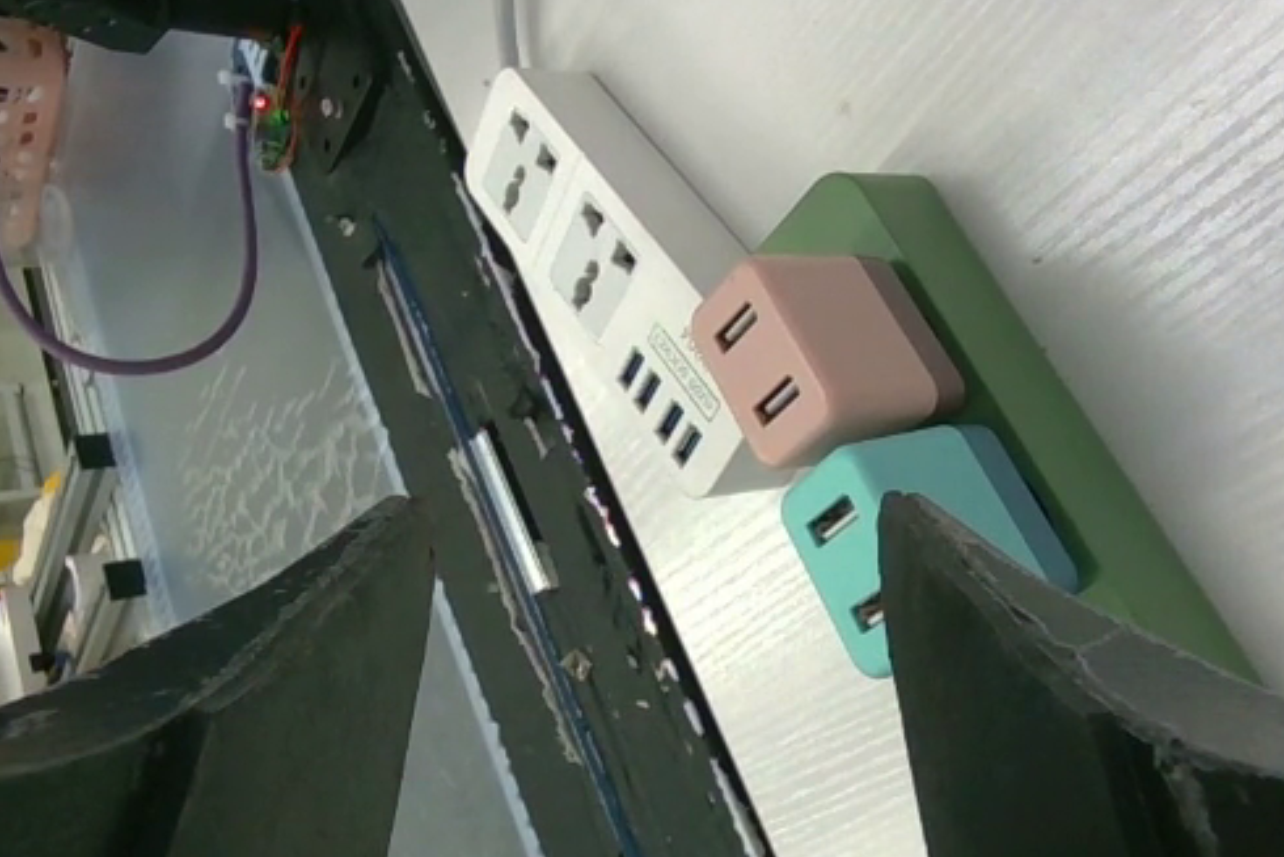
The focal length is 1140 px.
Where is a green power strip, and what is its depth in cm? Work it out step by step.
Pixel: (873, 213)
Edge pixels: (815, 184), (1225, 623)
Size in the image = √((1225 - 815)² + (623 - 184)²) = 601 px
Physical size ≈ 13.1 cm
Distance from the camera = focal length × physical size / size in the image = 1140 × 13.1 / 601 = 24.8 cm
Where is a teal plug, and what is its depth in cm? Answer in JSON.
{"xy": [942, 462], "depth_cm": 21.8}
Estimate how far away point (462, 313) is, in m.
0.454
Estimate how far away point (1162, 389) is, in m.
0.240
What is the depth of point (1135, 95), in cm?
24.0
